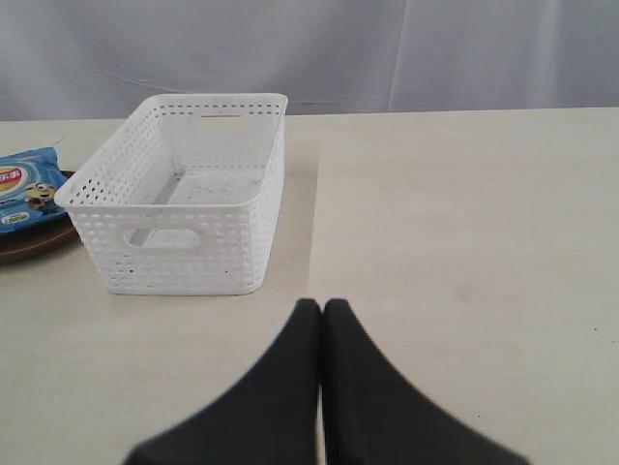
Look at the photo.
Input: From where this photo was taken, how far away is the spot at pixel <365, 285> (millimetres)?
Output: approximately 388 mm
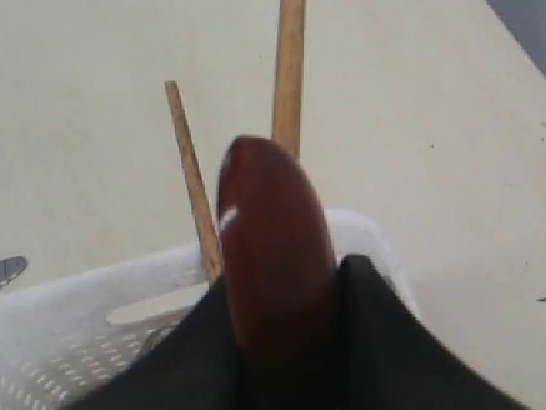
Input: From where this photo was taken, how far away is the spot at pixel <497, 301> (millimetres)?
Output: approximately 302 mm
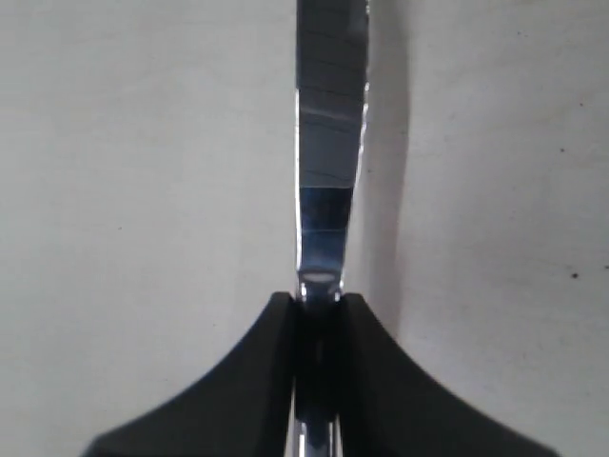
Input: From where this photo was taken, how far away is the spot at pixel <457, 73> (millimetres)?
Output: approximately 159 mm
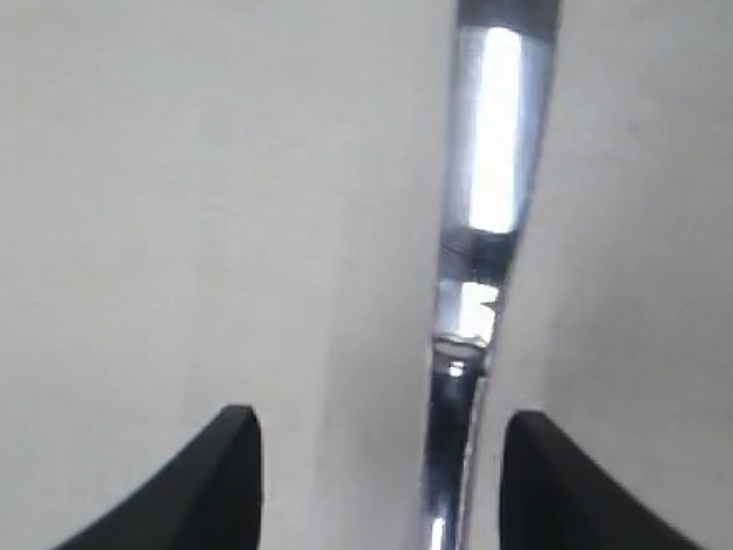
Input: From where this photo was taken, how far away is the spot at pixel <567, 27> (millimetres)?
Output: approximately 141 mm
